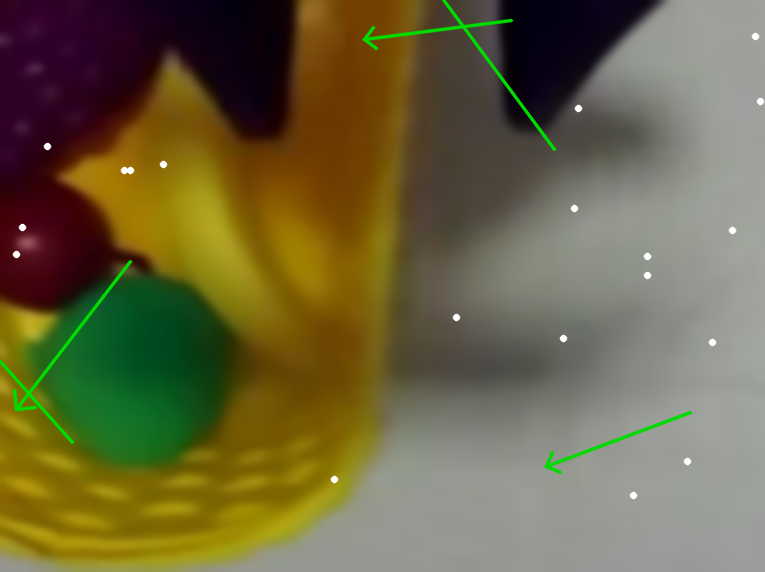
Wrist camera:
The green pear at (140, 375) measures 2.4 inches across.
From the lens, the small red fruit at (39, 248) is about 12.7 inches away.
